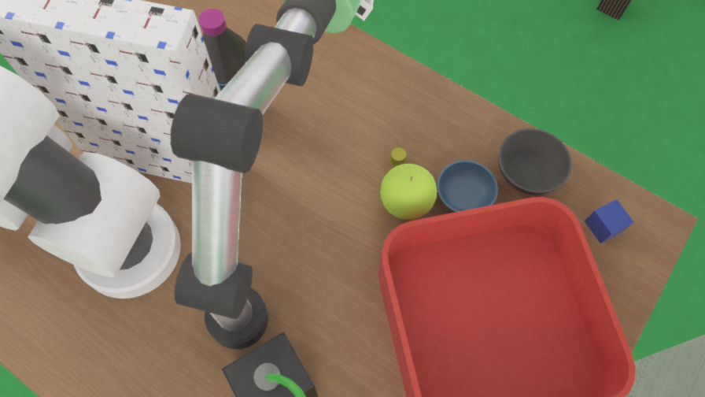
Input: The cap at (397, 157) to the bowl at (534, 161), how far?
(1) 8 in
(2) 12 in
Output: 1
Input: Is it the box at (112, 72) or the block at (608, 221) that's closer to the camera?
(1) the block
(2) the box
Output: 2
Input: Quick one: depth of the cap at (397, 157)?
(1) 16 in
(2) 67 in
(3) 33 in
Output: 3
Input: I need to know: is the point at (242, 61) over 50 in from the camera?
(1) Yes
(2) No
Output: 2
